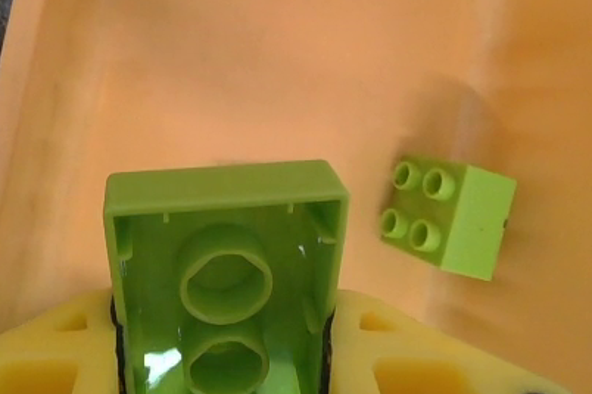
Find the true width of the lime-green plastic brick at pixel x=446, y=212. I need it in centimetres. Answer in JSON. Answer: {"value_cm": 3.6}
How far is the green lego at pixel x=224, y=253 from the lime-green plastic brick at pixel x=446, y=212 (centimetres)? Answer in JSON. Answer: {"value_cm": 11.8}
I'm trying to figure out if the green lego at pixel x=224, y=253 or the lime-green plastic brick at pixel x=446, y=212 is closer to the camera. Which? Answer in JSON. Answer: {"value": "green lego"}
